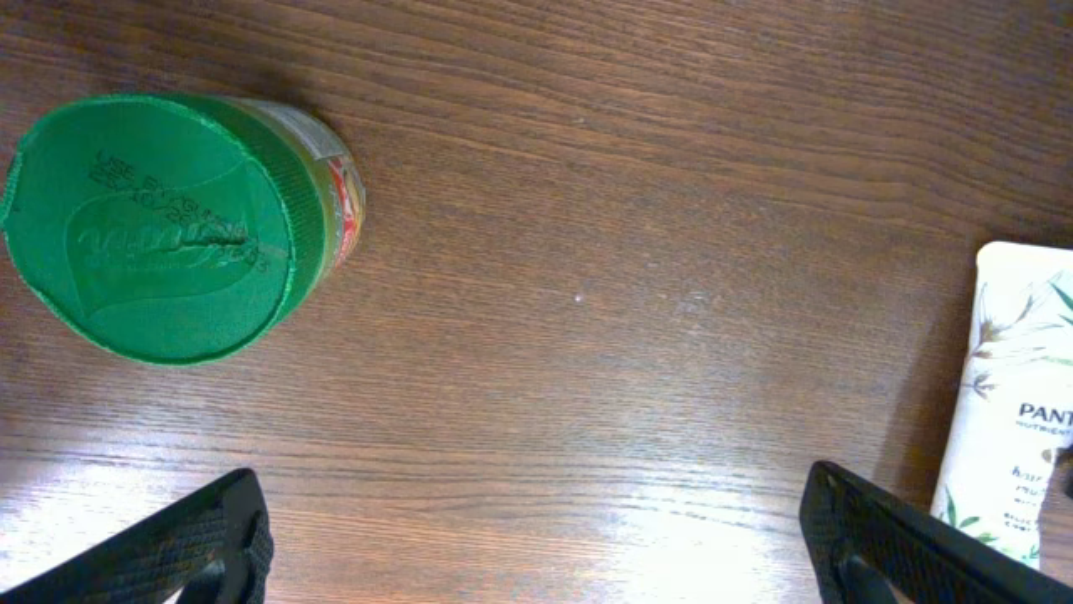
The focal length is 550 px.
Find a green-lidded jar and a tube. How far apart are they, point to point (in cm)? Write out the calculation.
Green-lidded jar: at (185, 202), depth ≈ 12.7 cm
Tube: at (1011, 428), depth ≈ 23.5 cm
Offset in the image plane ≈ 30.0 cm
Depth offset = 23.5 − 12.7 = 10.8 cm
Total distance = √(offset in the image plane² + depth offset²) = √(30.0² + 10.8²) = 31.9 cm
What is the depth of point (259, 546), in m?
0.093
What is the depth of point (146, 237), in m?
0.128
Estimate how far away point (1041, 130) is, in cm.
22.3
